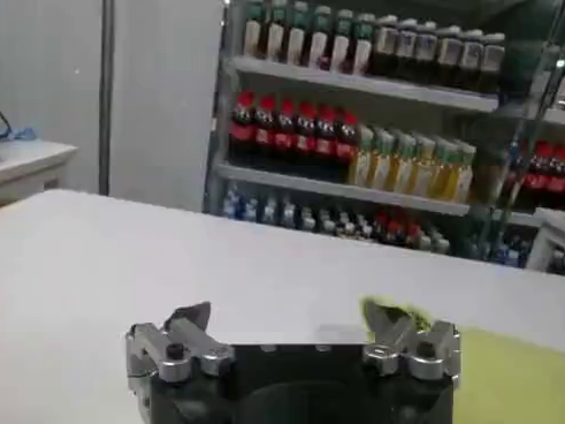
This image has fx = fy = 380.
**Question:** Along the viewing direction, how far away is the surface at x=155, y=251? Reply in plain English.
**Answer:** Judging by eye, the surface at x=155, y=251 is 0.48m from the camera.

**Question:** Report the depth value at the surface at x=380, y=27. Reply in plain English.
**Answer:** The camera is separated from the surface at x=380, y=27 by 1.25m.

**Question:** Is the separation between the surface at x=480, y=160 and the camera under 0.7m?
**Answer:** nope

